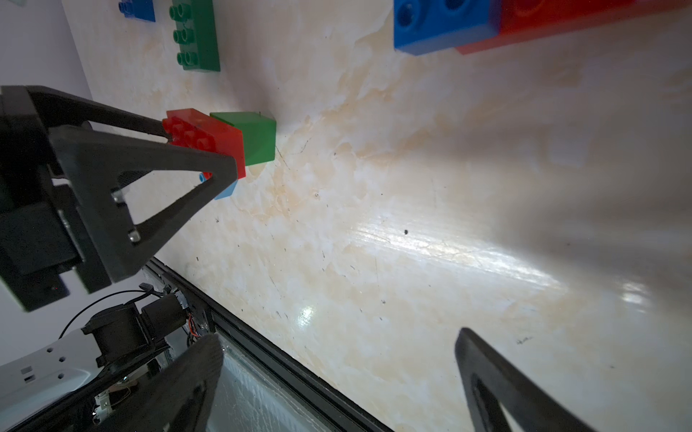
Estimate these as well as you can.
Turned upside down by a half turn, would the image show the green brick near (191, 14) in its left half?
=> no
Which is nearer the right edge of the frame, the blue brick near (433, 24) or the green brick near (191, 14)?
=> the blue brick
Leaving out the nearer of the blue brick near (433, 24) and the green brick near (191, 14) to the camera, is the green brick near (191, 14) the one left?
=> yes
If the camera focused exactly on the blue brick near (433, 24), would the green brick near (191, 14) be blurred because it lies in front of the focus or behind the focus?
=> behind the focus
